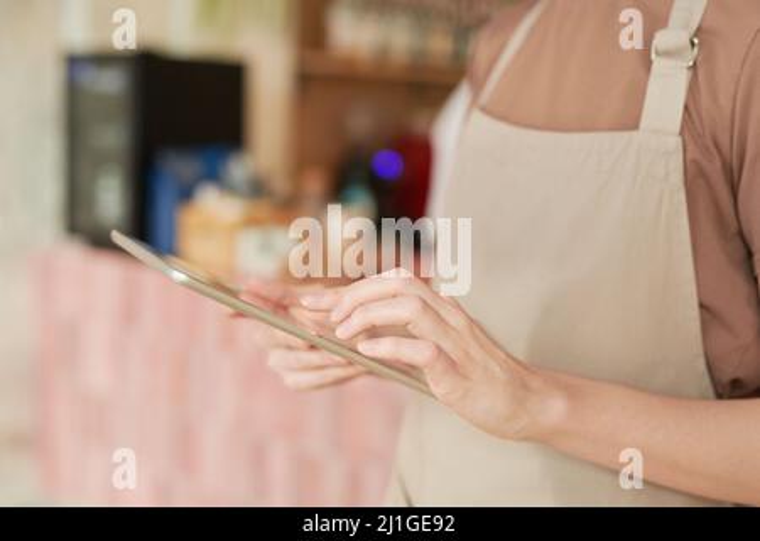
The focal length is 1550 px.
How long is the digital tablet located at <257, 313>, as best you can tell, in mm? That's around 248mm.
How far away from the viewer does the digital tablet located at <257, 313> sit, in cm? About 109.2cm from the camera.
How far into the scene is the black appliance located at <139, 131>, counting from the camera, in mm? 2045mm.
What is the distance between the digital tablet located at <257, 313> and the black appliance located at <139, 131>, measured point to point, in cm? They're about 100.5cm apart.
